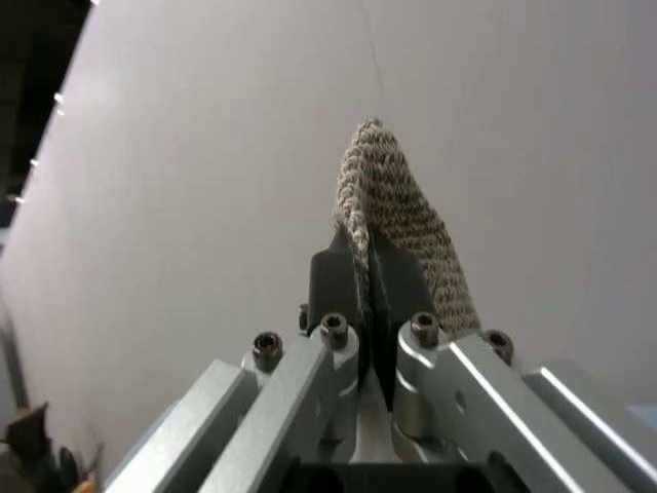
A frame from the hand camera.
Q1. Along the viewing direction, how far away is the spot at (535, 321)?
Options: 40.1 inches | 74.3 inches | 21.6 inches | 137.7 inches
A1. 21.6 inches

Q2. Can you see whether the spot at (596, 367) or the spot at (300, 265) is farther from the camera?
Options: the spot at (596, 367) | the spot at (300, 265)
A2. the spot at (300, 265)

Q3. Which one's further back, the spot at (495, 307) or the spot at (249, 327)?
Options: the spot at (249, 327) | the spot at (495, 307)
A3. the spot at (249, 327)

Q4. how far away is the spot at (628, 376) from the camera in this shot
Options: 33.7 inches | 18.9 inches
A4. 18.9 inches

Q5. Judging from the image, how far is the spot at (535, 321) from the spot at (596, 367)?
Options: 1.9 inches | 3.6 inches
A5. 3.6 inches

